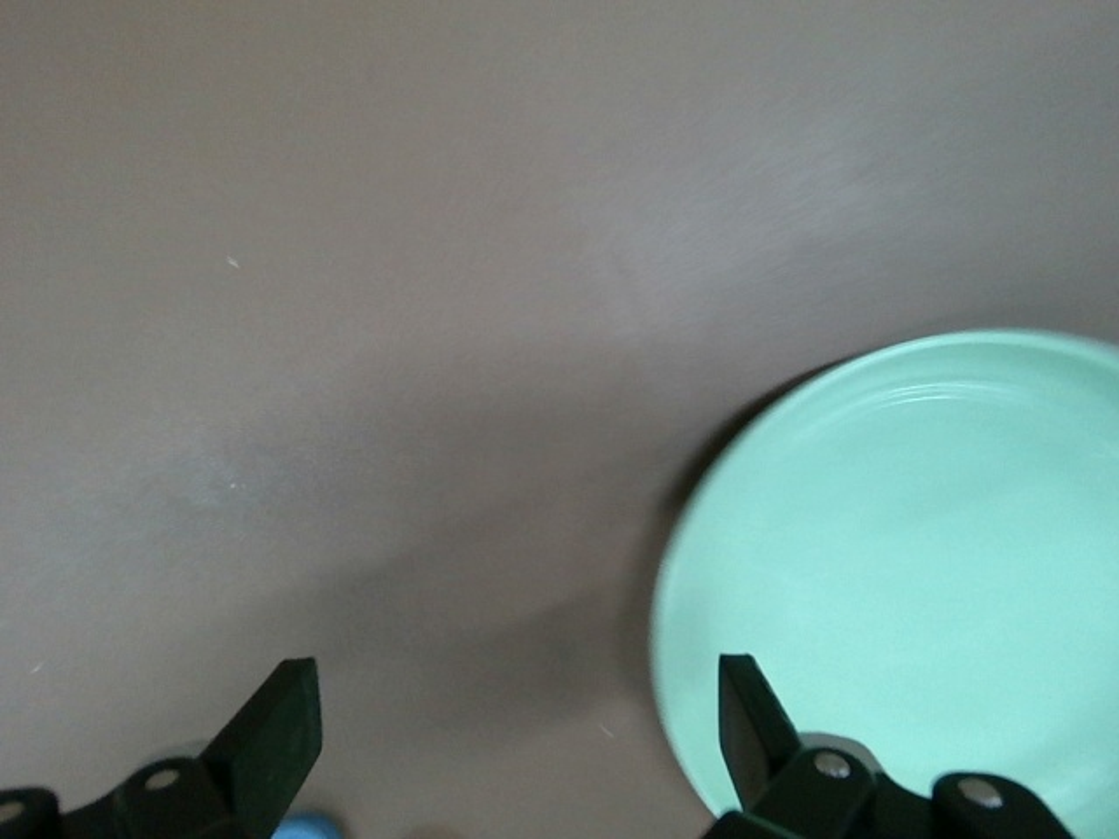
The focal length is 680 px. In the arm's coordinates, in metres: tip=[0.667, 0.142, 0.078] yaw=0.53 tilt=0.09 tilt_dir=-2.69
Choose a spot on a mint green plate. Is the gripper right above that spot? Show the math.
Mint green plate: pixel (903, 537)
Where the gripper would land: (553, 556)
Offset right in the image: about 0.126 m
Offset up in the image: about 0.009 m
Image right, in the arm's axes = (cos(yaw), sin(yaw)) = (cos(0.53), sin(0.53)) = (0.863, 0.506)
Image up, in the arm's axes = (-sin(yaw), cos(yaw)) = (-0.506, 0.863)
Move = offset right * image right + offset up * image up = 0.126 * (0.863, 0.506) + 0.009 * (-0.506, 0.863) = (0.104, 0.072) m
Goal = tip + move = (0.667, 0.142) + (0.104, 0.072) = (0.771, 0.214) m
Length of the move = sqrt(0.104^2 + 0.072^2) = 0.126 m
Lined up (within 0.02 m)? 0.126 >= 0.02, so no
